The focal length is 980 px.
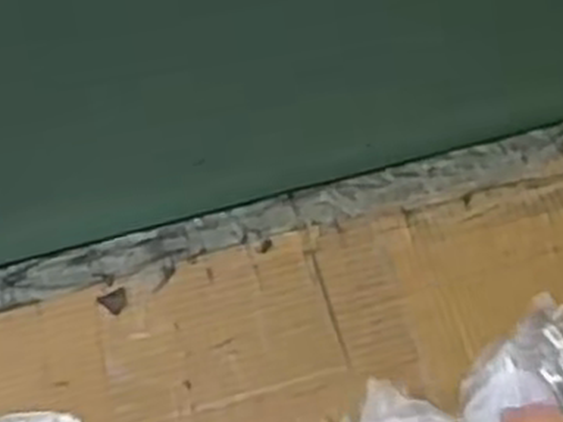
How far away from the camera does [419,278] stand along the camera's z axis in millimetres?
649

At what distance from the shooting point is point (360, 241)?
0.662 m

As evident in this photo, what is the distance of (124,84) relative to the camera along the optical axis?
0.690 meters

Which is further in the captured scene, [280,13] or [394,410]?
[280,13]

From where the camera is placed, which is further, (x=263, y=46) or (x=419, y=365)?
(x=263, y=46)

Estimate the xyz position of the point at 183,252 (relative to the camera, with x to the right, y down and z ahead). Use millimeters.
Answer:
(-67, 28, 664)

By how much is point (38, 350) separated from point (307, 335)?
17.3cm

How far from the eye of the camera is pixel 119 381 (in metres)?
0.624

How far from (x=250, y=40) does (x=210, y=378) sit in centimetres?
24.8

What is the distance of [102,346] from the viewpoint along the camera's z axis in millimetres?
634

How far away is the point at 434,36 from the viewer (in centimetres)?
71.4

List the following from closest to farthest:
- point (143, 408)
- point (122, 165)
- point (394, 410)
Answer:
point (394, 410)
point (143, 408)
point (122, 165)

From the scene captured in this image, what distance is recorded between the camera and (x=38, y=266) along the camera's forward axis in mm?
662

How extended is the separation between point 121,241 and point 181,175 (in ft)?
0.225

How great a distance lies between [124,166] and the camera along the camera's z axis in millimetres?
692

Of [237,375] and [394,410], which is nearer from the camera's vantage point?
[394,410]

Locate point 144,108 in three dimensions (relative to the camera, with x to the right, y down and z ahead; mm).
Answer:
(-98, -74, 696)

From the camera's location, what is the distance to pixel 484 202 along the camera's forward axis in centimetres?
67.3

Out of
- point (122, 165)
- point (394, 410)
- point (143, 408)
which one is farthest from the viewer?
point (122, 165)

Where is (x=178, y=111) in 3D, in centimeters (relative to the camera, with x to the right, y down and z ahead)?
(-7.5, -7.2, 70.4)

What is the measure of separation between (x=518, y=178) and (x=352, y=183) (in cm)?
11.5

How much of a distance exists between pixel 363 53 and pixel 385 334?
212 millimetres

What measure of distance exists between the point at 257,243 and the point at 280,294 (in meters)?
0.040
